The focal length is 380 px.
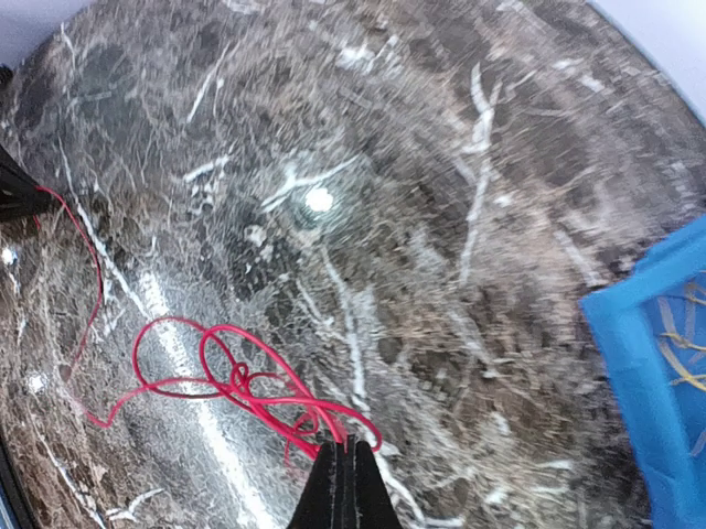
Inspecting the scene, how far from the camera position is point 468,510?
0.605ft

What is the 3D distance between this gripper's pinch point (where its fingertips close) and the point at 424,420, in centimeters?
12.3

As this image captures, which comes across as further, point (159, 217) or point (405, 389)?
point (159, 217)

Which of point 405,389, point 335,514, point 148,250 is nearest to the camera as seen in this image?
point 335,514

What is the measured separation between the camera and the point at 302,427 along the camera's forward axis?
210 mm

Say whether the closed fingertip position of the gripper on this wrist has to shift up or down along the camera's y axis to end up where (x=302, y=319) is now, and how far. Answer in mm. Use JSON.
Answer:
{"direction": "up", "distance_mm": 20}

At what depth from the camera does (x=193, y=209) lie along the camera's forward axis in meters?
0.25

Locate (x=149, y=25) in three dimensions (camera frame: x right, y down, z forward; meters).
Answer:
(-0.211, -0.262, 0.319)

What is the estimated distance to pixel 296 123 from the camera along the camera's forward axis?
25.6 centimetres

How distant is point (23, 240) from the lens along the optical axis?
281 mm

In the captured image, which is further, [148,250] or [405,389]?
[148,250]

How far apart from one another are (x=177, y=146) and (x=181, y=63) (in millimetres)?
96

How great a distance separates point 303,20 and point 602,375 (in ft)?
1.16

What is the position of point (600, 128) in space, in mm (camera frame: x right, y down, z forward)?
(191, -102, 223)

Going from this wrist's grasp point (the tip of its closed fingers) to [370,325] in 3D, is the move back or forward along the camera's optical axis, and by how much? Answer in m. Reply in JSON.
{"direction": "forward", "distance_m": 0.125}

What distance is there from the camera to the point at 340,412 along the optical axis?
209mm

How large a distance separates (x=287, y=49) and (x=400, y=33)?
0.307 ft

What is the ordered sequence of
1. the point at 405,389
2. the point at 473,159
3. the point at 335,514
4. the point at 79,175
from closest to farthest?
1. the point at 335,514
2. the point at 405,389
3. the point at 473,159
4. the point at 79,175

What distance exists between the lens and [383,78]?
0.26 metres

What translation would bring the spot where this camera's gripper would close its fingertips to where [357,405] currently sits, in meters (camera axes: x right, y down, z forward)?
(0.008, 0.029, 0.115)

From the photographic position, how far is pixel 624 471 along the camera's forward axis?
0.17 meters

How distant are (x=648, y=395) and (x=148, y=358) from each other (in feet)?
0.99

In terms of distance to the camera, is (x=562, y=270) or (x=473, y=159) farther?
(x=473, y=159)

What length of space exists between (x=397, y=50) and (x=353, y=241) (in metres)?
0.16

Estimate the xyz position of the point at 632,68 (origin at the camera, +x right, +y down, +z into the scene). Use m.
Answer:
(0.251, -0.170, 0.229)

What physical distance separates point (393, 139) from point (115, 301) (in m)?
0.23

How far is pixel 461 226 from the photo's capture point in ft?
0.73
